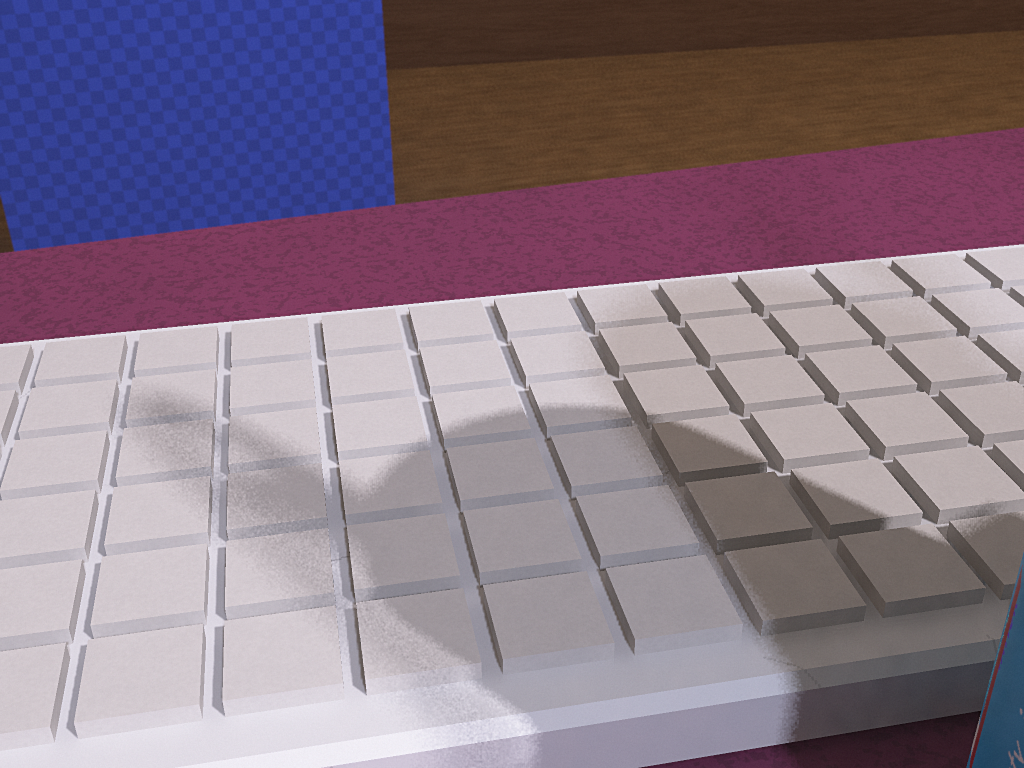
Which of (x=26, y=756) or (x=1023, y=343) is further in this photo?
(x=1023, y=343)

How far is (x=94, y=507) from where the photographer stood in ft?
0.639

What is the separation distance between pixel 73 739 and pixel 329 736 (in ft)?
0.111

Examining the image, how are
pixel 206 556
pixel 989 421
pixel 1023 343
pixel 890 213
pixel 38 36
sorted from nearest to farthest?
pixel 206 556 → pixel 989 421 → pixel 1023 343 → pixel 890 213 → pixel 38 36

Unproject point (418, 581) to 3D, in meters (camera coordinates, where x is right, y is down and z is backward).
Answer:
(-0.014, 0.030, -0.176)

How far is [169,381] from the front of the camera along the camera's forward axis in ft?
0.750

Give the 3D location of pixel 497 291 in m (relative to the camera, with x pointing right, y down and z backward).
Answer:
(-0.004, -0.024, -0.300)

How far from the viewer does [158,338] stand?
9.61 inches

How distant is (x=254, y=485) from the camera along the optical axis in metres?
0.198

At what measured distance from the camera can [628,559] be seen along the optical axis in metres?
0.182

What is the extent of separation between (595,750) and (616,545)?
34mm

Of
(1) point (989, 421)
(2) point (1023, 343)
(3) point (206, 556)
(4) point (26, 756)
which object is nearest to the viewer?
(4) point (26, 756)

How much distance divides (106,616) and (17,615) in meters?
0.013

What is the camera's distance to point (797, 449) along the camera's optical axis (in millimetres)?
205

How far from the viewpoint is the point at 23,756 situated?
0.151 m

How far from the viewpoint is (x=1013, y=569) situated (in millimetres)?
176

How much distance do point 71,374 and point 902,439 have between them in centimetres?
15.9

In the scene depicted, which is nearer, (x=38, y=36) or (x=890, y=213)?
(x=890, y=213)

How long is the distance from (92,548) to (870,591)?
122mm

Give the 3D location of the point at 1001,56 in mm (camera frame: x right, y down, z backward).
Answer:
(1417, -948, -3373)

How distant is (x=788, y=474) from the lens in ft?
0.669

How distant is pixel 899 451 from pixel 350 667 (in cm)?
10.5

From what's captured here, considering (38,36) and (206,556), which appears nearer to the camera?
(206,556)
